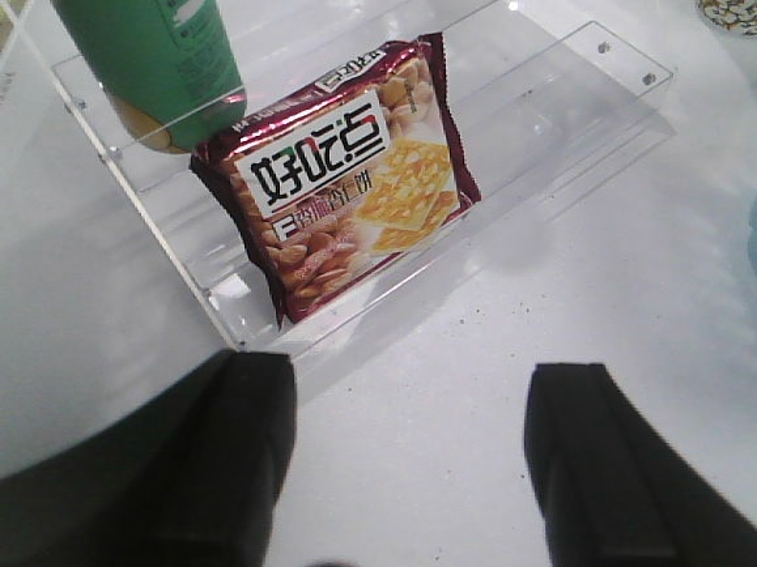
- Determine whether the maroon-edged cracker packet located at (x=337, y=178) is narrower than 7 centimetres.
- Nope.
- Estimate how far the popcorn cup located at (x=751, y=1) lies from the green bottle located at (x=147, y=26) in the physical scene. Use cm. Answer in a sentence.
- The estimated distance from the popcorn cup located at (x=751, y=1) to the green bottle located at (x=147, y=26) is 43.6 centimetres.
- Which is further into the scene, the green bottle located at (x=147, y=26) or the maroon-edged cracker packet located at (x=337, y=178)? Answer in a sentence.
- As for the green bottle located at (x=147, y=26) and the maroon-edged cracker packet located at (x=337, y=178), the farther away is the maroon-edged cracker packet.
